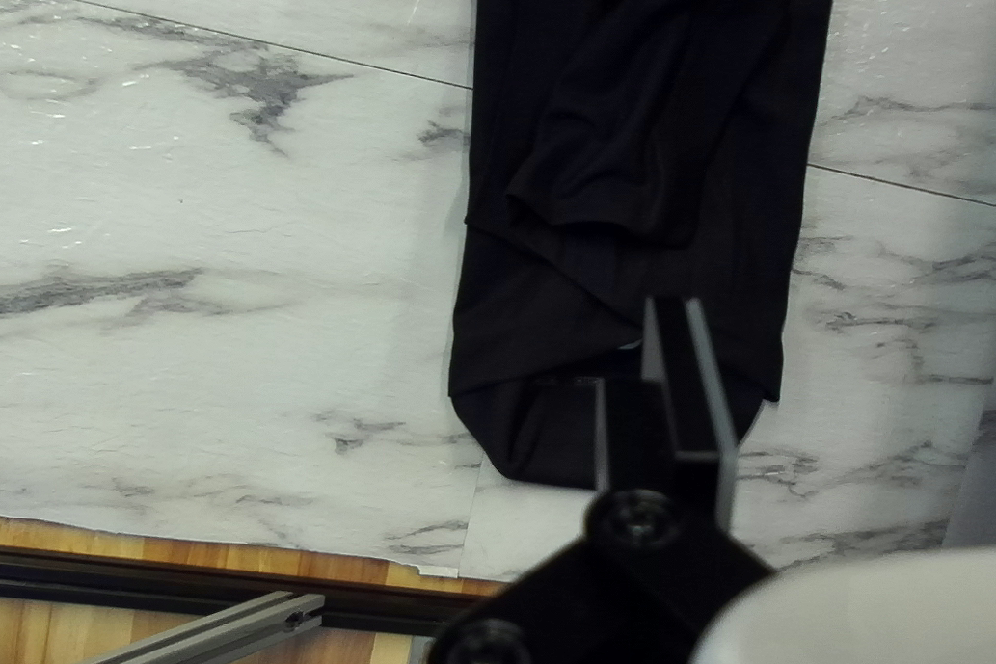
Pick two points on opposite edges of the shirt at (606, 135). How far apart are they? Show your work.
Physical size ≈ 18.9 cm
Edges: (471, 129), (808, 145)
Apparent size = √((808 − 471)² + (145 − 129)²) = 337 px
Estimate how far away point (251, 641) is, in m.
0.530
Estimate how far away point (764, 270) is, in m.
0.561
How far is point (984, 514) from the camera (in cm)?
65.7
